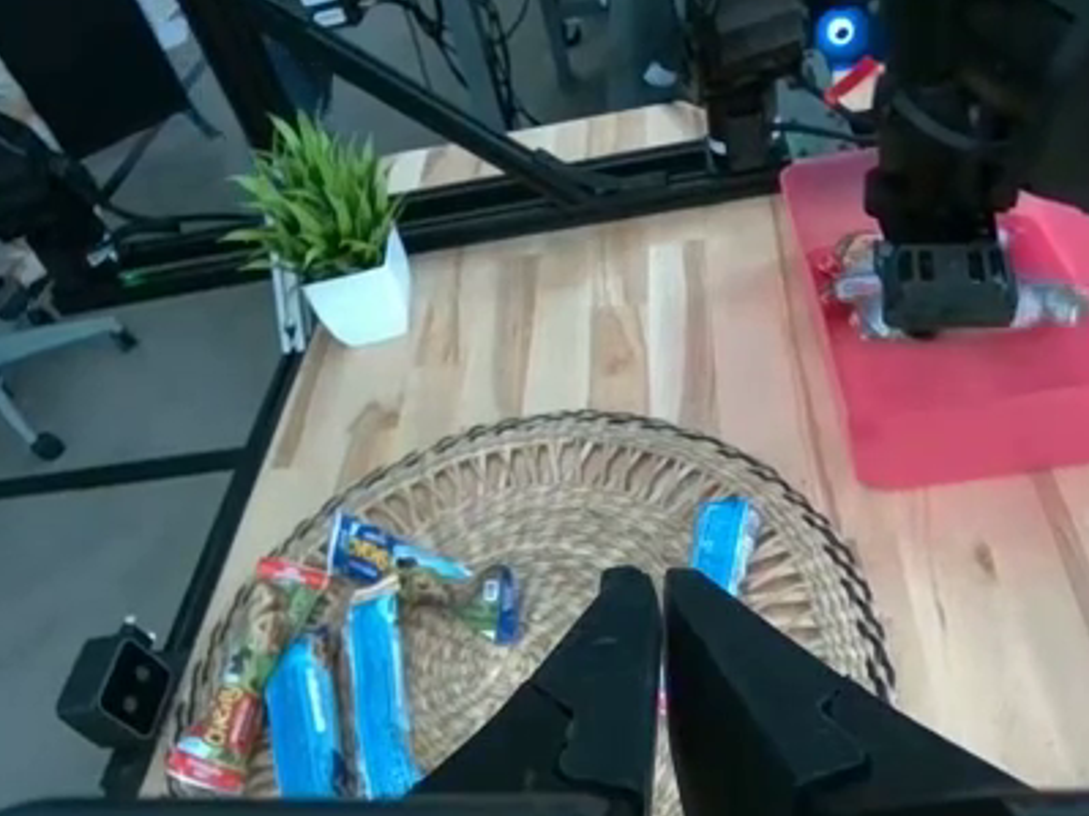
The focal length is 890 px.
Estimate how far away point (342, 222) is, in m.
0.602
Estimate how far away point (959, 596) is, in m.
0.438
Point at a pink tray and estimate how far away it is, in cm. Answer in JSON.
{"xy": [1065, 410], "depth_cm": 44.2}
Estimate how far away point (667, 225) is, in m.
0.710
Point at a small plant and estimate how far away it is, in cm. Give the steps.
Pixel: (326, 206)
Edges: (233, 178), (392, 228)
Size in pixels = √((392 - 233)² + (228 - 178)²) = 167 px
True size ≈ 11.4 cm
Depth = focal length × true size / size in pixels = 890 × 11.4 / 167 = 60.8 cm
